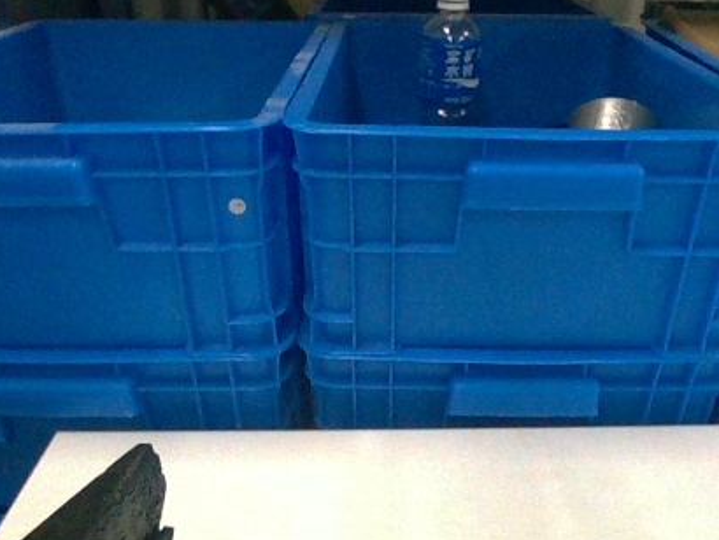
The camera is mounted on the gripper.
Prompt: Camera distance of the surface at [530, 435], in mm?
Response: Roughly 478 mm.

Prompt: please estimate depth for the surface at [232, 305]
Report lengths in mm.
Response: Roughly 463 mm.

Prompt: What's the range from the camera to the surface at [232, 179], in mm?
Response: Roughly 422 mm.

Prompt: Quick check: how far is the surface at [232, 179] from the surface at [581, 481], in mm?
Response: Roughly 286 mm.

